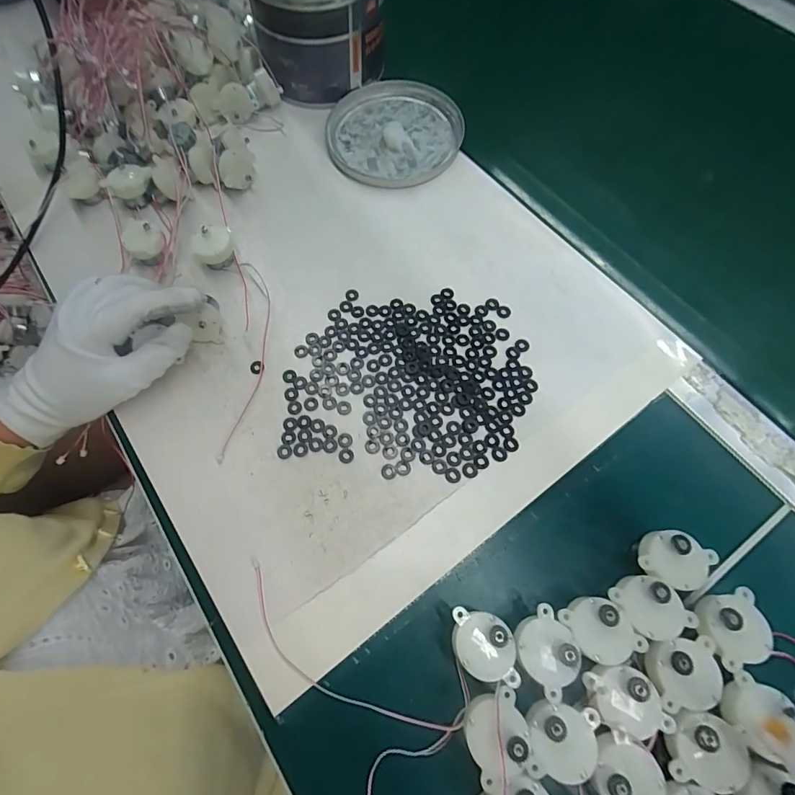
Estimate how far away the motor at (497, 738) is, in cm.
22.1
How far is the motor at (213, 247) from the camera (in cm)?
35.1
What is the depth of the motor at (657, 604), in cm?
24.3
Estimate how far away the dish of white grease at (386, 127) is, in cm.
41.2
